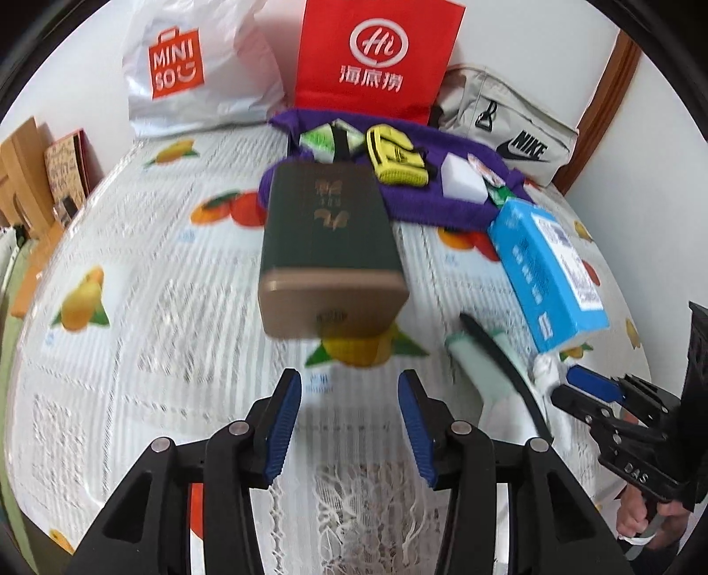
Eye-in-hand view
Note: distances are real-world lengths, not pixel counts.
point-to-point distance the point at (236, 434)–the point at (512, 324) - 24.2cm
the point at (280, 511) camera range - 11.8cm
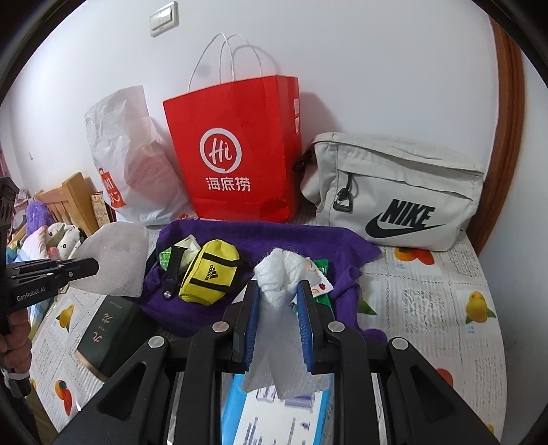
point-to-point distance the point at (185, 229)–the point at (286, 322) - 33.9cm
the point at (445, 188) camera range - 26.2cm
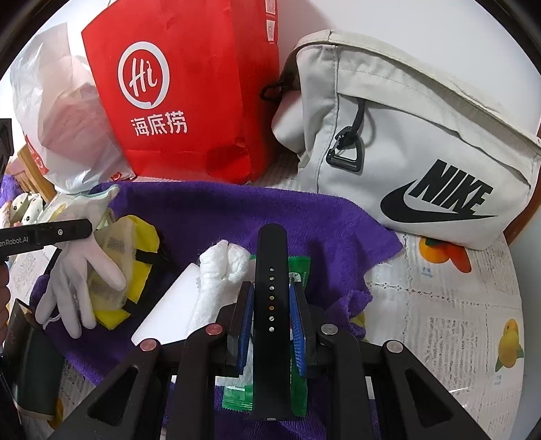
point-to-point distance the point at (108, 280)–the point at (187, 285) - 7.6cm
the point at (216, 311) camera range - 11.5cm
